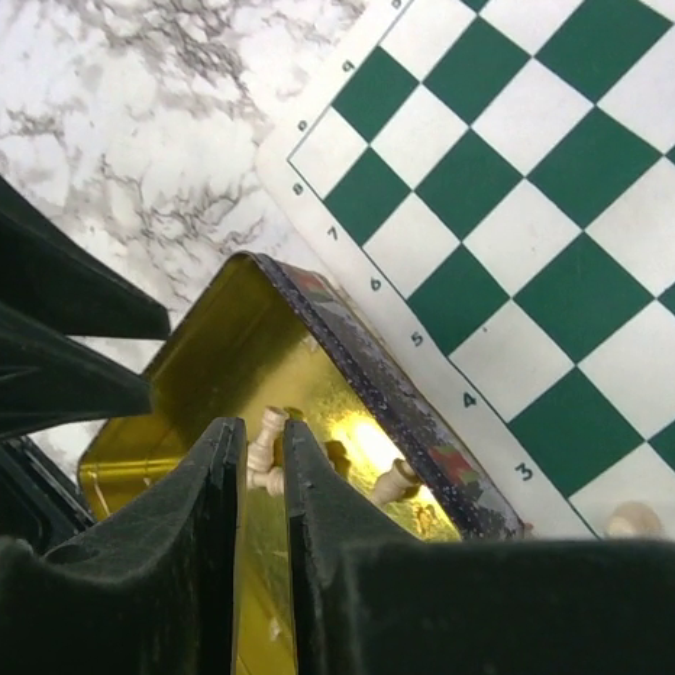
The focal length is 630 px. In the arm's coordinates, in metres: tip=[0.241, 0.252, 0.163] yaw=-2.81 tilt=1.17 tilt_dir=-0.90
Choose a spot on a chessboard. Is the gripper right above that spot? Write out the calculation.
Chessboard: at (578, 180)
Going straight down, the gripper lands at: (489, 444)
Error right in the image: about 0.045 m
Error up in the image: about 0.103 m
Image right, in the arm's axes = (cos(yaw), sin(yaw)) = (cos(-2.81), sin(-2.81)) = (-0.946, -0.326)
Image up, in the arm's axes = (-sin(yaw), cos(yaw)) = (0.326, -0.946)
Move = error right * image right + error up * image up = 0.045 * (-0.946, -0.326) + 0.103 * (0.326, -0.946) = (-0.009, -0.112) m
New position = tip + move = (0.241, 0.252) + (-0.009, -0.112) = (0.232, 0.140) m
Length of the move = sqrt((-0.009)^2 + (-0.112)^2) = 0.112 m
Lined up (within 0.02 m)? 0.112 >= 0.02, so no
